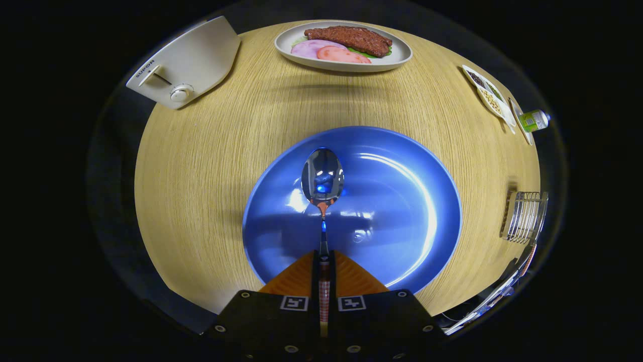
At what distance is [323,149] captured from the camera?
132mm

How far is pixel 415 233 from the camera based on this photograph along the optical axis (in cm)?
14.3

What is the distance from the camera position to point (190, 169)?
15.8 cm

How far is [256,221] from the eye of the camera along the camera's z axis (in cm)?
13.2

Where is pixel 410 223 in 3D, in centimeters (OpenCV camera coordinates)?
(8.3, 4.1, 14.4)

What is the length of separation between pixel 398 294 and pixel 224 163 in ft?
0.657

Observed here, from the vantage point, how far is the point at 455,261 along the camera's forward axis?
15.0 cm

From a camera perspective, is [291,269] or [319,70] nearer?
[291,269]

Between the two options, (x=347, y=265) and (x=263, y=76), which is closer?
(x=347, y=265)

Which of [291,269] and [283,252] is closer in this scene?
[291,269]

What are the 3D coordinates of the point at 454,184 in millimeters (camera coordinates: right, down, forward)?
(117, -3, 116)

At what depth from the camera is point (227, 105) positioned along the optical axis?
157 mm

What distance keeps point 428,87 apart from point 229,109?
0.269 meters

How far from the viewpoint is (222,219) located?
15.7 centimetres

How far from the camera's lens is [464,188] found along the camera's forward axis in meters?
0.151

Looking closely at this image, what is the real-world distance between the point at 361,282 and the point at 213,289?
24.1cm

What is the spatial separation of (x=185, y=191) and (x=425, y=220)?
0.950 feet

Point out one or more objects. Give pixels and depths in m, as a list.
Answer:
- blue plate (402, 201): 0.144 m
- wooden table (201, 176): 0.158 m
- spoon (322, 178): 0.134 m
